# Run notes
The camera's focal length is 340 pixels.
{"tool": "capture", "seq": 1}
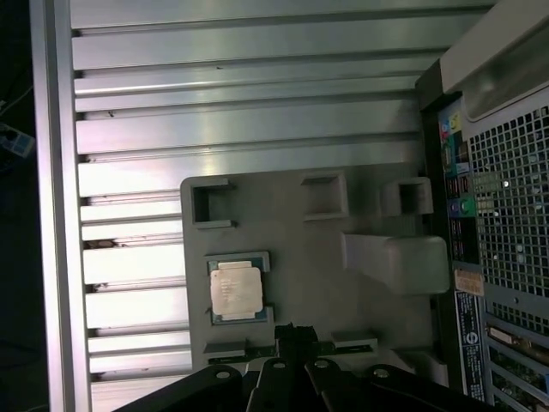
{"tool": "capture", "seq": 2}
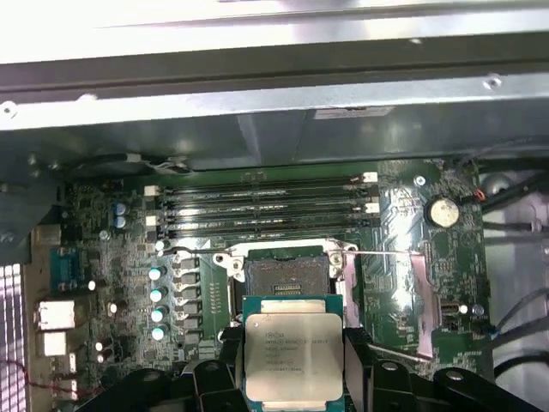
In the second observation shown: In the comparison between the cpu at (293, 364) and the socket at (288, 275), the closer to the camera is the cpu.
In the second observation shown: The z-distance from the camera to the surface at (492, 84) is 4 inches.
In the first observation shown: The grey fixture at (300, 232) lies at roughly 12 inches from the camera.
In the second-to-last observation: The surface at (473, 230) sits 10 inches from the camera.
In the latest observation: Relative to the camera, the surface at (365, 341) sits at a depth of 5 inches.
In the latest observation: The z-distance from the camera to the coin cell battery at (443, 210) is 9 inches.
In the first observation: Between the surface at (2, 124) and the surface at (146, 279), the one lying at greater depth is the surface at (2, 124).
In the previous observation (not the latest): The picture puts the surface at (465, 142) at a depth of 10 inches.
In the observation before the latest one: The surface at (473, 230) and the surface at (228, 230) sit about 8 inches from each other.
